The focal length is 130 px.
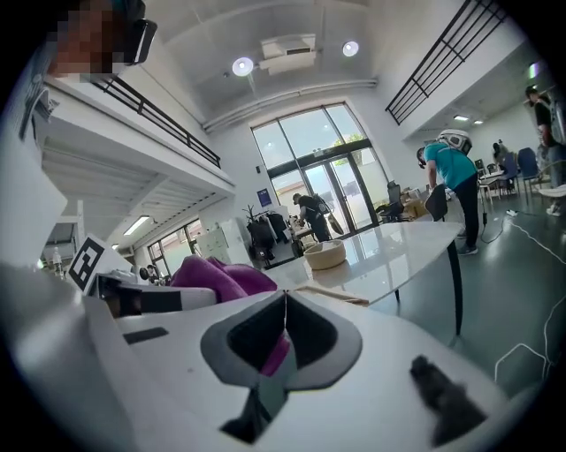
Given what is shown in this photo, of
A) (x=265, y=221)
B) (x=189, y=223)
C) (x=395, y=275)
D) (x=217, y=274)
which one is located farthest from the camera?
(x=189, y=223)

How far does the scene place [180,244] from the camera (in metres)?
4.09

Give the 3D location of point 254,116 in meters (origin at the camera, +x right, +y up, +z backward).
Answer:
(-1.037, 3.599, -3.617)

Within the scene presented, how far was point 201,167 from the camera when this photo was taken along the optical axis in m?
2.27

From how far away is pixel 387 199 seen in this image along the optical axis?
11.830ft

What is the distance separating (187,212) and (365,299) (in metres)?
4.83

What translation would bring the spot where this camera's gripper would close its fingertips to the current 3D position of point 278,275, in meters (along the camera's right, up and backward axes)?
(-0.039, -0.253, -0.670)

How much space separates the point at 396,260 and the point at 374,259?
10.3cm

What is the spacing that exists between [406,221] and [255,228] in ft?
12.45

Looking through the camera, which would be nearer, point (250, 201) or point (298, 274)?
point (298, 274)

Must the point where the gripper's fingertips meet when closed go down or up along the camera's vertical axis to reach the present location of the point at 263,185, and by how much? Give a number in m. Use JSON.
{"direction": "up", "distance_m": 1.163}

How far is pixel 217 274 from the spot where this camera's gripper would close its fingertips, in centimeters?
7.5

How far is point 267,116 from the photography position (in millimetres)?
3627

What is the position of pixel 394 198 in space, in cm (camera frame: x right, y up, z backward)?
(274.1, 68.5, -279.0)

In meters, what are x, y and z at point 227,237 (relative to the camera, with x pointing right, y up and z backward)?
(-1.486, -0.300, -3.257)

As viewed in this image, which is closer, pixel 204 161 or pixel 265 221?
pixel 204 161

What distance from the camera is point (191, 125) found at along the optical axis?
272.2cm

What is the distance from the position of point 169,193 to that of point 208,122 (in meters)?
2.67

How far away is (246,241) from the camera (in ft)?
10.97

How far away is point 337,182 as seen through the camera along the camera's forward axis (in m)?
3.77

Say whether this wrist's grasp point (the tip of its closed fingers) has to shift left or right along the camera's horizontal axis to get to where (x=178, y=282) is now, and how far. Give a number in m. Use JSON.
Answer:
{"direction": "left", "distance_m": 0.115}

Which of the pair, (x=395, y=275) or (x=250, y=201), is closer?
(x=395, y=275)

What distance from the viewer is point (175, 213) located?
3609 millimetres

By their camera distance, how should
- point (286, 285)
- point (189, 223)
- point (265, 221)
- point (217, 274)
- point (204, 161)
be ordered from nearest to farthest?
point (217, 274), point (286, 285), point (204, 161), point (265, 221), point (189, 223)

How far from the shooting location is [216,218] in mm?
3709

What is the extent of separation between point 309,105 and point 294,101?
20.06 inches

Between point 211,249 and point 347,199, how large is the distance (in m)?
4.08
